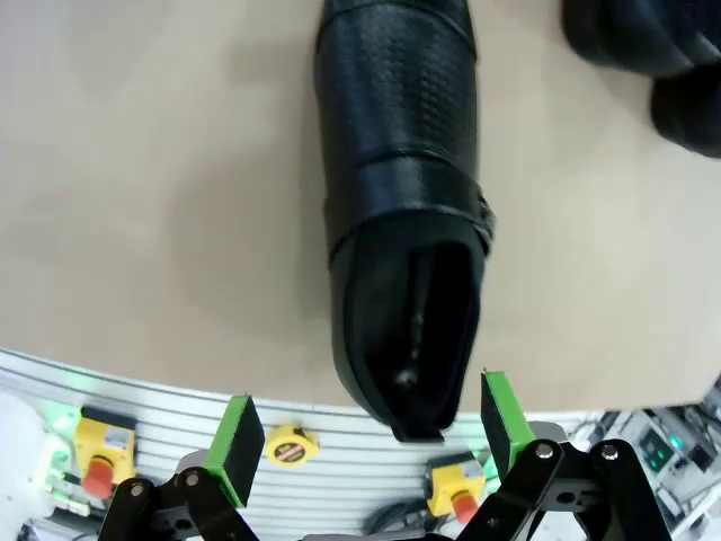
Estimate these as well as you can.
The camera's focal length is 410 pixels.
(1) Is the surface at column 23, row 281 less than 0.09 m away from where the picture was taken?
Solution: No.
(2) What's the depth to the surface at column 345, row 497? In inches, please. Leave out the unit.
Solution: 22.8
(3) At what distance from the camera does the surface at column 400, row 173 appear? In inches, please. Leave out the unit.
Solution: 6.1
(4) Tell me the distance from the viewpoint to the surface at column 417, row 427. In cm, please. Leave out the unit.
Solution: 19.4
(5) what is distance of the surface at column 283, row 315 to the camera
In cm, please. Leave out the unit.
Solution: 26.0
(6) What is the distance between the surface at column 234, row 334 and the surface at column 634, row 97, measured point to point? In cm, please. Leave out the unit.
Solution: 34.0
